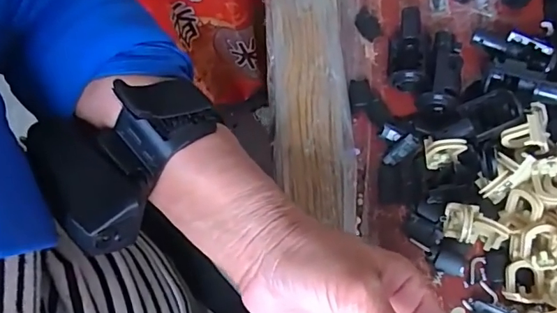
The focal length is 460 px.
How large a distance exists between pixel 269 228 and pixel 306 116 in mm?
95

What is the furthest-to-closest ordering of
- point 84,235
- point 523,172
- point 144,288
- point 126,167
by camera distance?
point 144,288 → point 523,172 → point 126,167 → point 84,235

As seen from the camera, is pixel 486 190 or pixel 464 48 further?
pixel 464 48

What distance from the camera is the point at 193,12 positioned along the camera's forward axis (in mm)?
875

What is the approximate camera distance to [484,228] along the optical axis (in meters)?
0.269

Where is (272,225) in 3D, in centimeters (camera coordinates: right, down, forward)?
(-0.3, 3.2, 21.0)

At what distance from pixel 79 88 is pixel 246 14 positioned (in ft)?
2.117

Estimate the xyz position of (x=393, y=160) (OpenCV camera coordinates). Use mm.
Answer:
(73, 3, 286)

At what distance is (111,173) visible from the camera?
22.1 cm

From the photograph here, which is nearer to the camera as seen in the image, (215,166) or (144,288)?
(215,166)

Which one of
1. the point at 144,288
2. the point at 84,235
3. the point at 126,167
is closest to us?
the point at 84,235

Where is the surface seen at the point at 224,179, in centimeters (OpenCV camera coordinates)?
(-2.5, 1.1, 22.1)

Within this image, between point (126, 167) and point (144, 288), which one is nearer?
point (126, 167)

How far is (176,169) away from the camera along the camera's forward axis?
0.227 metres

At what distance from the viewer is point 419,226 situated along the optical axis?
275 millimetres

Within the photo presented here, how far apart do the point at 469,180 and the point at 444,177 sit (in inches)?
0.60

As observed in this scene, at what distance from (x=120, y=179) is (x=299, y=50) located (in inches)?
5.49

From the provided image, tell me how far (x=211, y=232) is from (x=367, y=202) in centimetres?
10.6

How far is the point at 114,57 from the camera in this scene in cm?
23.7

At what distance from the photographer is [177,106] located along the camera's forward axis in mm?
224

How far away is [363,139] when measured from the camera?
293mm

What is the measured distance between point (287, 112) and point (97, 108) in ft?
0.345

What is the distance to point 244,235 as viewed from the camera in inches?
8.44
